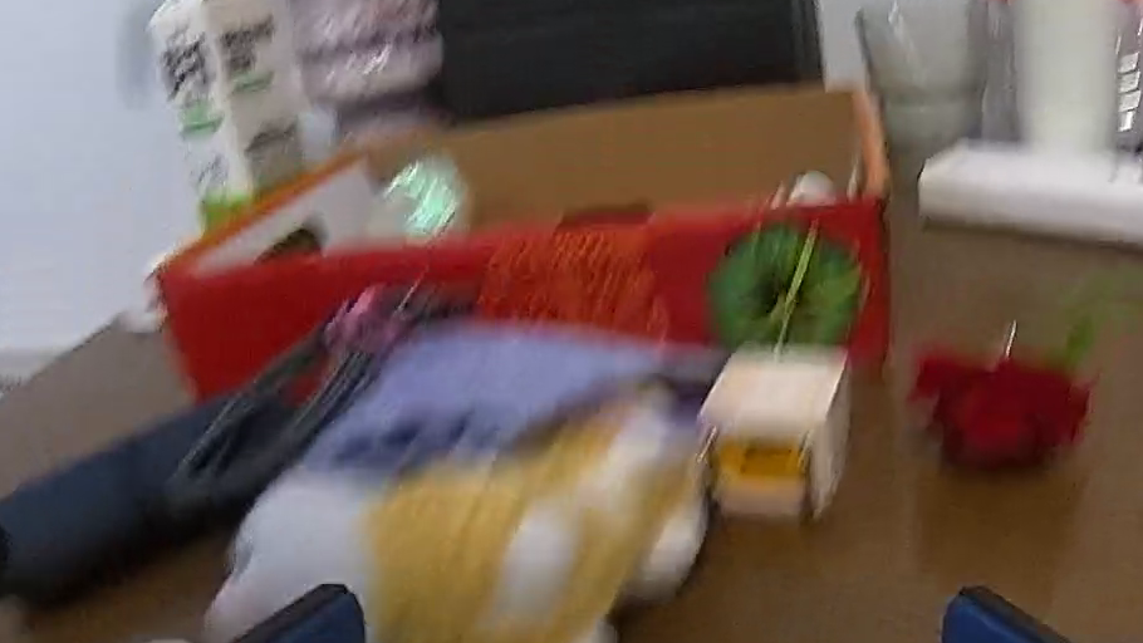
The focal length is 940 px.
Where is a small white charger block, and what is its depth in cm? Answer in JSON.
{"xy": [776, 431], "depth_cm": 27.3}
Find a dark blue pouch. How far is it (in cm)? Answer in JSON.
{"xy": [92, 500], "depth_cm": 30.2}
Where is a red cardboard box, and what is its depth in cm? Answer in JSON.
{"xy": [607, 274], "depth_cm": 36.0}
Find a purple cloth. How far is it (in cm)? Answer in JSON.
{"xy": [494, 387], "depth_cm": 24.9}
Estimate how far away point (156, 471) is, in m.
0.314
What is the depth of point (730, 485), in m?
0.286
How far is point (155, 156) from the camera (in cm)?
89.3
